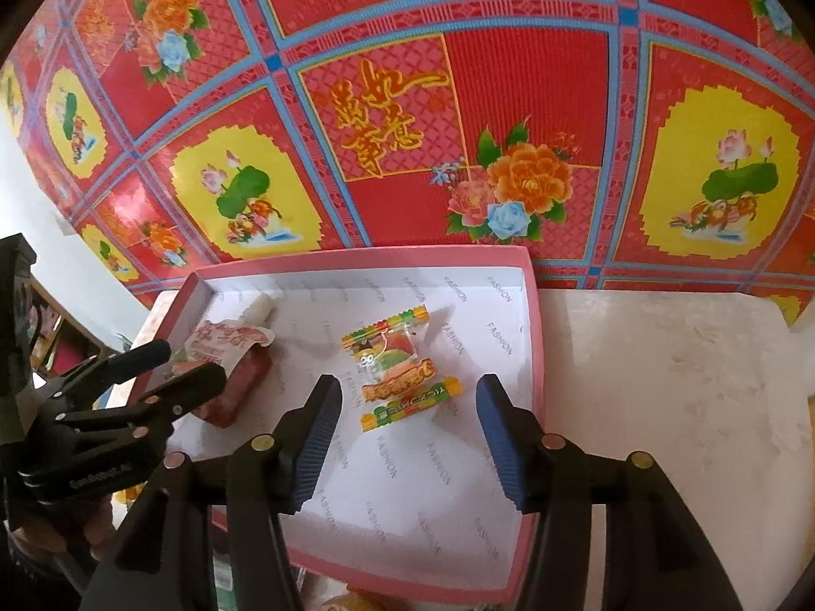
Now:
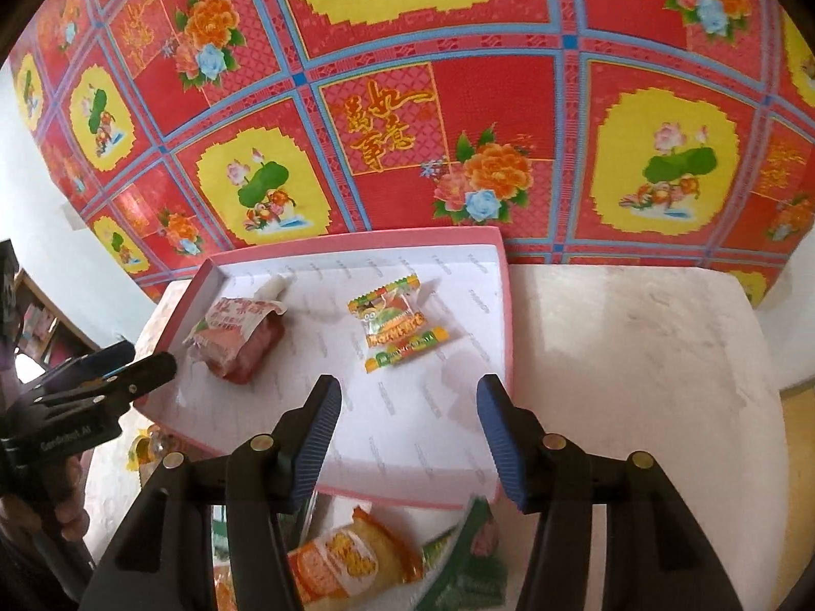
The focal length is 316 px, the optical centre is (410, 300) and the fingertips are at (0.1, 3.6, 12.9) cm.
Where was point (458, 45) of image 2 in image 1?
[480, 12]
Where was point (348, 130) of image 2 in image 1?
[337, 125]
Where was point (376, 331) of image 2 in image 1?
[374, 381]
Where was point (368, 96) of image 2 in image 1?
[360, 81]
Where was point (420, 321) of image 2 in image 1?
[428, 371]
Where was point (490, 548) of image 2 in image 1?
out of view
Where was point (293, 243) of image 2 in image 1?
[281, 258]
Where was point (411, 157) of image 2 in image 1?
[418, 158]
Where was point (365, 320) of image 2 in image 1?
[361, 365]
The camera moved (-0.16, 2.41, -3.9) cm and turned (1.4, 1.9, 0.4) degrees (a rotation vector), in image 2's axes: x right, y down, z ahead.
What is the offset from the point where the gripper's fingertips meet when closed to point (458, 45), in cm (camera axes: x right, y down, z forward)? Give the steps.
Same point in image 1: (480, 12)
Lens distortion: too large to triangulate
Estimated depth ≈ 12.0 cm
Right of the camera ≈ 2.4 cm
Down from the camera ≈ -12.9 cm
From the fingertips = (right, down, depth) - fingertips = (2.4, -12.9, 12.0) - (0.1, 3.6, 12.9) = (2.3, -16.5, -0.9) cm
Between the fingers? no
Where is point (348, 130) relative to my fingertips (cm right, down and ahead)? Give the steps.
Same point in image 1: (337, 125)
Lens distortion: large, but it mostly cancels out here
Corrected for the turn = (337, 125) rotated by (-1.4, -1.9, -0.4) degrees = (326, 134)
Disparity in x = 326 - 348 = -22 px
Pixels from centre = 326 - 410 = -84 px
Depth = (focal length · move right - pixels from centre · move ahead) / disparity = (316 · (-0.16) - (-84) · (-3.9)) / (-22) = (-50.56 - 327.6) / (-22) = -378.16 / (-22) = 17.2 cm
Right of the camera ≈ -3.8 cm
Down from the camera ≈ -10.5 cm
From the fingertips = (right, down, depth) - fingertips = (-3.8, -10.5, 17.2) - (0.1, 3.6, 12.9) = (-3.9, -14.1, 4.3) cm
Between the fingers? no
